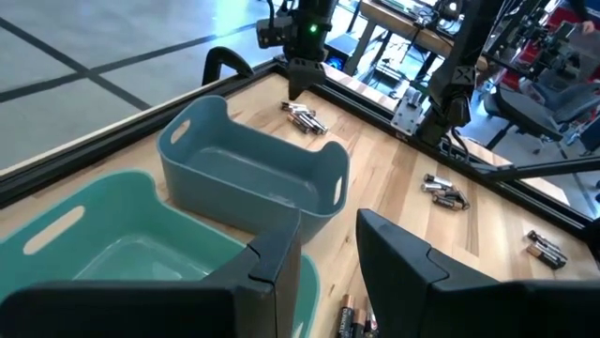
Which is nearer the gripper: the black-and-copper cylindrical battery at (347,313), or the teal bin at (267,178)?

The black-and-copper cylindrical battery.

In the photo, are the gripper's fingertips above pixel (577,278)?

Yes.

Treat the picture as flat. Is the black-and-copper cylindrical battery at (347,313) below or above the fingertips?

Below.

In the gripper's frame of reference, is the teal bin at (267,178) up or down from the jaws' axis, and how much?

Down by 9.9 cm.

